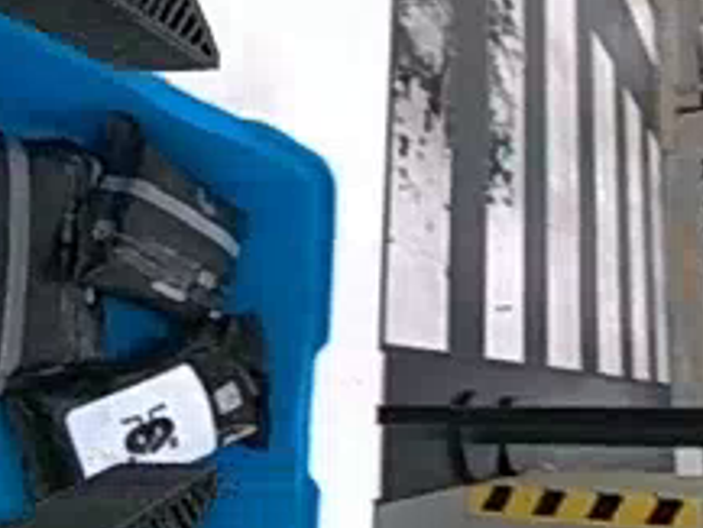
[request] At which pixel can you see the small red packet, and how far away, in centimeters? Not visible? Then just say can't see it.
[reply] can't see it
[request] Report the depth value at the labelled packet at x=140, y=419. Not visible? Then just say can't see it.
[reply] Estimated at 37.6 centimeters.
